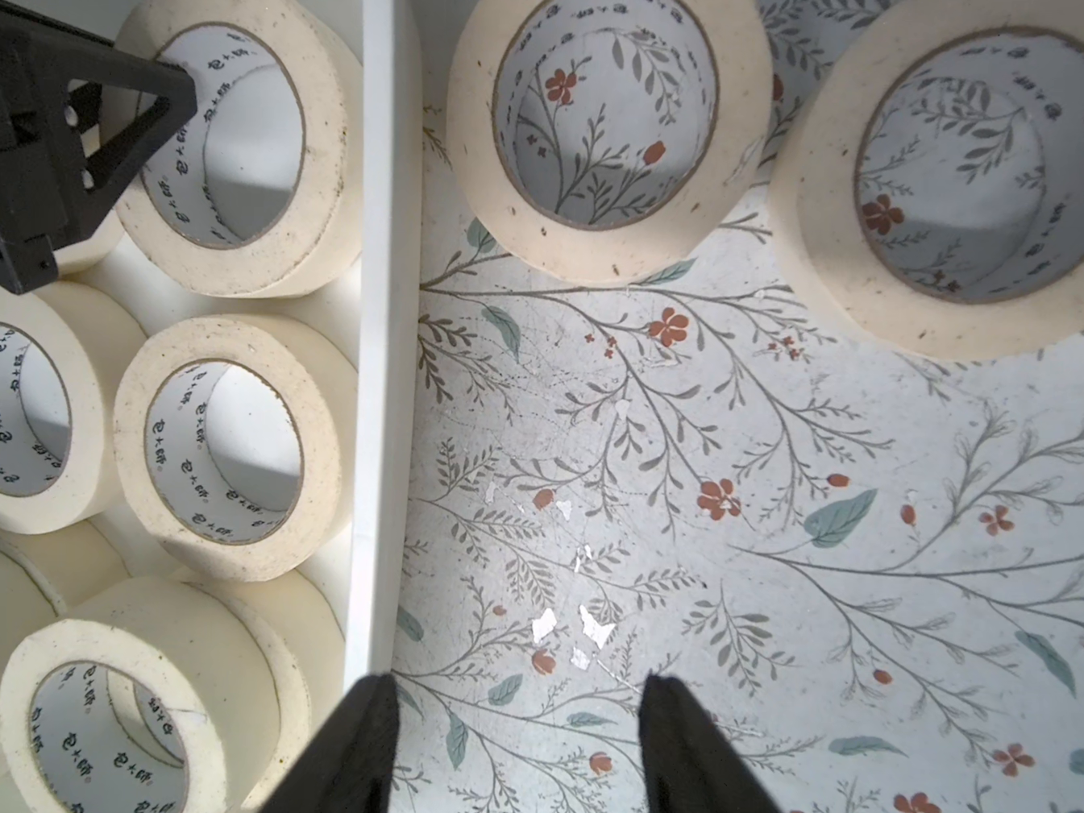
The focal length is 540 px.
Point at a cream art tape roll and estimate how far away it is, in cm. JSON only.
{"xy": [608, 68], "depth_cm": 22.6}
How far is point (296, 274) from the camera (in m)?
0.226
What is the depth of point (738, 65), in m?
0.186
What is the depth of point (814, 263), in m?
0.191
